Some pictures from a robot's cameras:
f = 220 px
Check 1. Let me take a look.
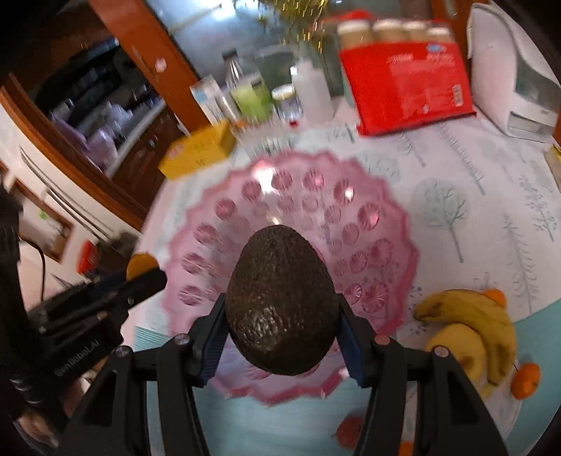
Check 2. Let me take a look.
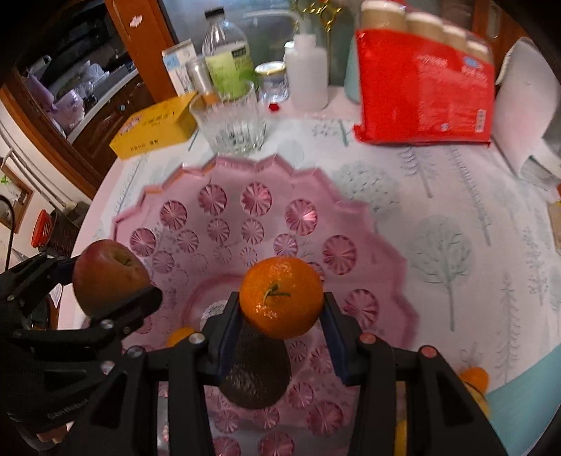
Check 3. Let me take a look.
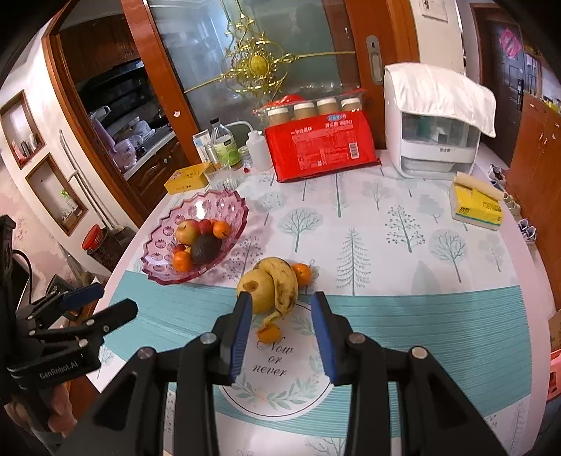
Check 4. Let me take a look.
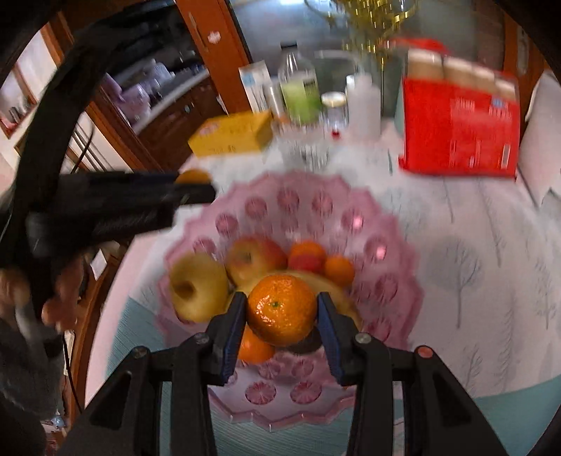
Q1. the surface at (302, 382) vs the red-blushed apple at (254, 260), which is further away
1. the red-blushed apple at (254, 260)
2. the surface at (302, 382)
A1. 1

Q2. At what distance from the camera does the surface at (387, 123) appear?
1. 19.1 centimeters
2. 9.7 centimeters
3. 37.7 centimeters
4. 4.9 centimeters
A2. 3

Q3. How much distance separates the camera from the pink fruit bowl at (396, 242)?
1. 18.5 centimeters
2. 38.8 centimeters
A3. 1

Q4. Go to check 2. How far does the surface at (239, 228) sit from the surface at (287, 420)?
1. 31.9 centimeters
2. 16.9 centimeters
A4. 2

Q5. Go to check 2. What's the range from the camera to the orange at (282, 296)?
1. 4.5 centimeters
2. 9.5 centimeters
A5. 2

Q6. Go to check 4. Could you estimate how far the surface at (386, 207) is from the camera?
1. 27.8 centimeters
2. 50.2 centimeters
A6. 1

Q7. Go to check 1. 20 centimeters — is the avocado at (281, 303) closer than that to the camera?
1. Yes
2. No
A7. 1

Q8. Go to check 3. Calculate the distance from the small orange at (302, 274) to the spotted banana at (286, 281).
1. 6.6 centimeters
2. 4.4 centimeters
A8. 2

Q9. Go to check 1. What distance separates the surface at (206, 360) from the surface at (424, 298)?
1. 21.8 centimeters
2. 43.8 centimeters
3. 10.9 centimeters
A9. 1

